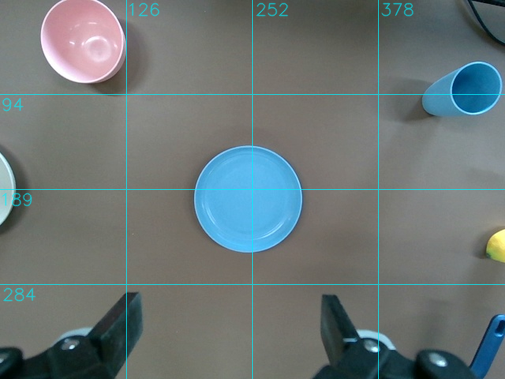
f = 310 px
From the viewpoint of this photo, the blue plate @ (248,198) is 582 mm away.
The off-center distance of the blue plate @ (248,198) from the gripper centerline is 3 mm to the right.
